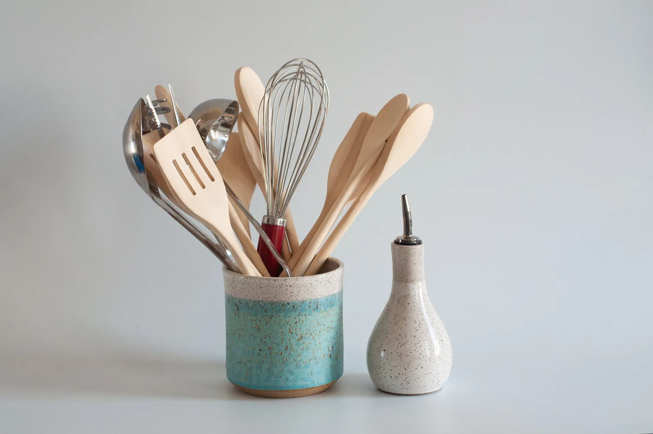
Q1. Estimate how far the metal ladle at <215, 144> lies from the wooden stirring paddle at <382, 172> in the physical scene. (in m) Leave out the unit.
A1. 0.169

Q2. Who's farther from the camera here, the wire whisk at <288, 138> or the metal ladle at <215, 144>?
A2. wire whisk

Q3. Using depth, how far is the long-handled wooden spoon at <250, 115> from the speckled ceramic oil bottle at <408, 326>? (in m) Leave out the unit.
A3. 0.268

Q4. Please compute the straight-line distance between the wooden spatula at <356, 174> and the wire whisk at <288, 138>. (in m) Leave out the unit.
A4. 0.187

